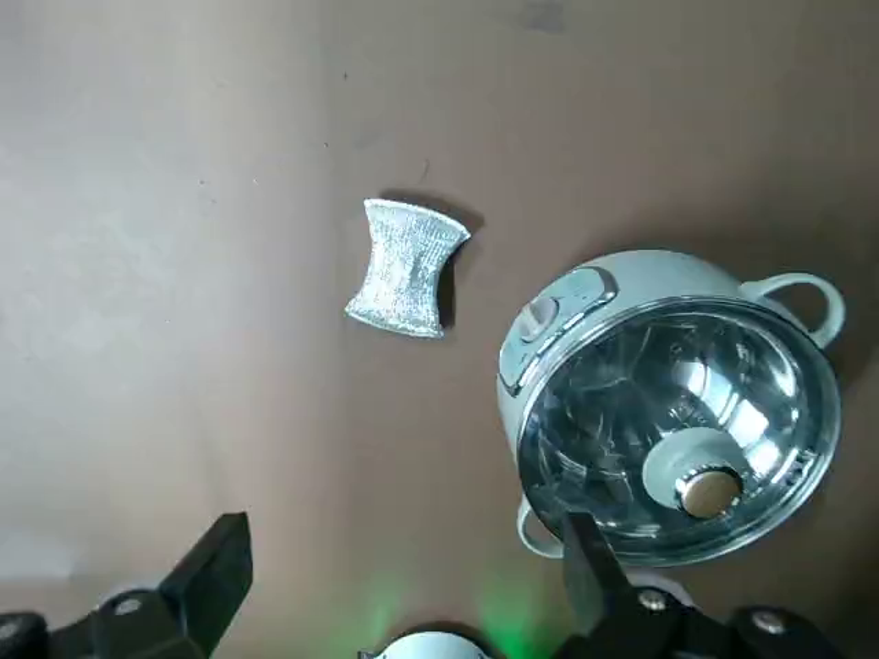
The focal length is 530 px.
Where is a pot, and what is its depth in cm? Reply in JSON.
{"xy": [669, 401], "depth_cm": 48.9}
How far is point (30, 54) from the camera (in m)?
0.424
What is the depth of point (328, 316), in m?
0.509
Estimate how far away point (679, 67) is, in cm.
42.3
